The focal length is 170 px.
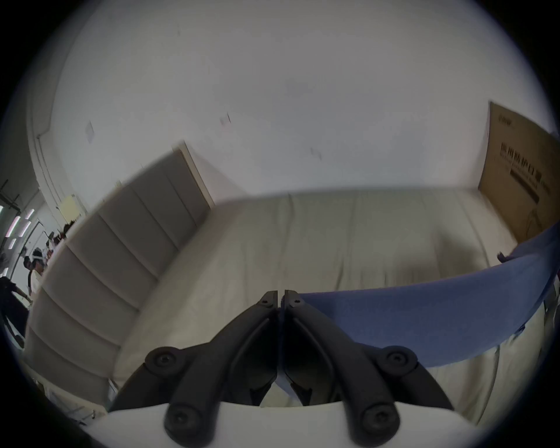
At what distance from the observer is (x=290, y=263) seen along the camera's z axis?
0.421 metres

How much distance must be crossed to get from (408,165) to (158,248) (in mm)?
1081

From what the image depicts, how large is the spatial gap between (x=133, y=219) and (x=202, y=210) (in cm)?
38.1

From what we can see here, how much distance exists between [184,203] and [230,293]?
0.511 meters

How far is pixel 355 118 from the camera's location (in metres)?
0.487

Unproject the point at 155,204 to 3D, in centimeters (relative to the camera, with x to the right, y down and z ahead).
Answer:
(-49.5, -8.0, 53.4)

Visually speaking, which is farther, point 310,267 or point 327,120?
point 327,120

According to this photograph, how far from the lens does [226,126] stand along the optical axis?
0.603 m

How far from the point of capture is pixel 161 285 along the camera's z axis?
460 mm

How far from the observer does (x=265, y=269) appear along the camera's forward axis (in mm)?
425

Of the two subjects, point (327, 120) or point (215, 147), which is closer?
point (327, 120)

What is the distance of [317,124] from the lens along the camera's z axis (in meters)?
0.539

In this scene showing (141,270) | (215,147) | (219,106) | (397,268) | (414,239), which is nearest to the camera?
(397,268)

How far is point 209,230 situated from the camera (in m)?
0.640

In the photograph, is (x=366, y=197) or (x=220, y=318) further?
(x=366, y=197)

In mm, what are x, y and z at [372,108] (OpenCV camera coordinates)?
(332, -421, 441)

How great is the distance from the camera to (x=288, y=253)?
0.452 meters

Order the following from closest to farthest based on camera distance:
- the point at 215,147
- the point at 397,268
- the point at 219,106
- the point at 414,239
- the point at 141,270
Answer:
the point at 397,268 < the point at 414,239 < the point at 141,270 < the point at 219,106 < the point at 215,147

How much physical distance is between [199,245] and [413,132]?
3.110 ft

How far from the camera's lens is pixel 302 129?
565 mm

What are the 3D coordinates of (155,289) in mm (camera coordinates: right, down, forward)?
(-439, 229, 451)

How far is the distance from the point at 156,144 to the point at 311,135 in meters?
0.836
